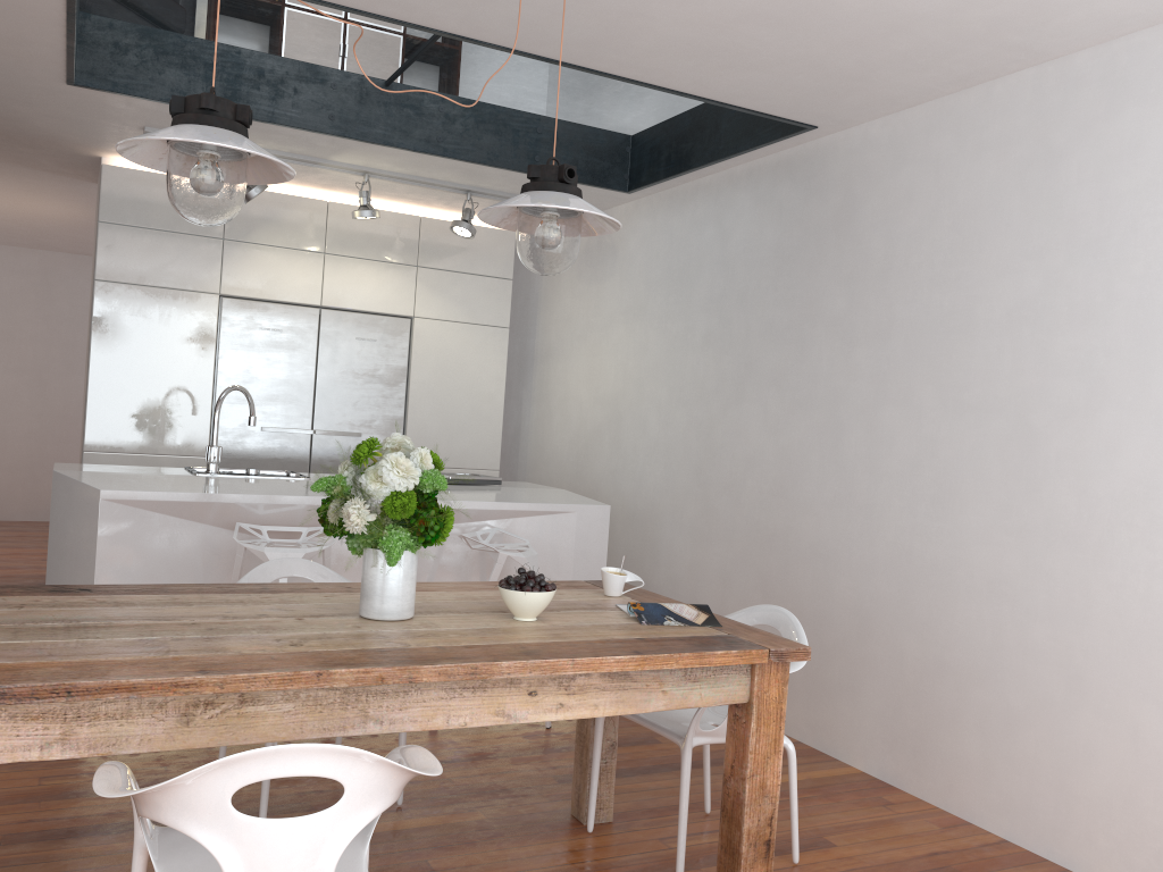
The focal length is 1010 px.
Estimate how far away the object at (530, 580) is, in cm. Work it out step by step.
Edges: (498, 584), (555, 584)
Physical size ≈ 14.3 cm
Apparent size = 555 - 498 = 57 px
Depth = focal length · physical size / apparent size = 1010 · 14.3 / 57 = 253.4 cm
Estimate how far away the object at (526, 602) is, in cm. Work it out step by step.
Edges: (499, 590), (555, 594)
Physical size ≈ 13.9 cm
Apparent size = √((555 - 499)² + (594 - 590)²) = 56 px
Depth = focal length · physical size / apparent size = 1010 · 13.9 / 56 = 250.7 cm
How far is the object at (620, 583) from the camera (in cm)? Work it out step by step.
Edges: (602, 580), (643, 580)
Physical size ≈ 12.3 cm
Apparent size = 643 - 602 = 41 px
Depth = focal length · physical size / apparent size = 1010 · 12.3 / 41 = 303.0 cm
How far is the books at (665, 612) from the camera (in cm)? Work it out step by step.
Edges: (627, 612), (714, 615)
Physical size ≈ 23.2 cm
Apparent size = √((714 - 627)² + (615 - 612)²) = 87 px
Depth = focal length · physical size / apparent size = 1010 · 23.2 / 87 = 269.3 cm
